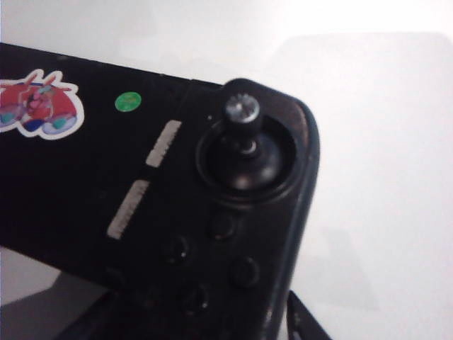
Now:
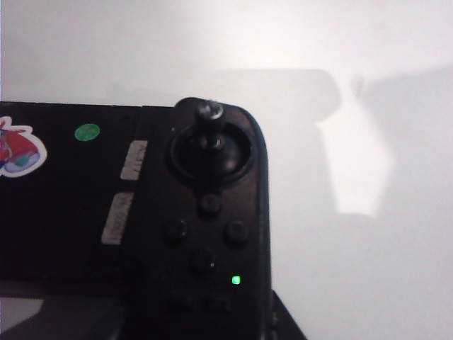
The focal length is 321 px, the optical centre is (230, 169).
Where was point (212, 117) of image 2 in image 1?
moved
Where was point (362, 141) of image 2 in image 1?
out of view
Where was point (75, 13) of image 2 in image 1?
out of view
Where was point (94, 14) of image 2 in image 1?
out of view
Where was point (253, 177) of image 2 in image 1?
moved
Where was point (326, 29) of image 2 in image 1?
out of view
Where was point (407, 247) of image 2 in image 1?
out of view
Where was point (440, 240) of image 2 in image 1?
out of view
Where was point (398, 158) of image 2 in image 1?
out of view
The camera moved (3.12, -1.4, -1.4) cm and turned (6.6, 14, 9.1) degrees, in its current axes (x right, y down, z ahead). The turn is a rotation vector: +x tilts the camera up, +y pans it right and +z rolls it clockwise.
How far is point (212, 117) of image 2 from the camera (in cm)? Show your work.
Same point in image 1: it moved, so can't triangulate
Depth: about 9.9 cm
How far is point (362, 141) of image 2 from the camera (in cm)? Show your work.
Same point in image 1: out of view, so can't triangulate
Depth: about 16.1 cm
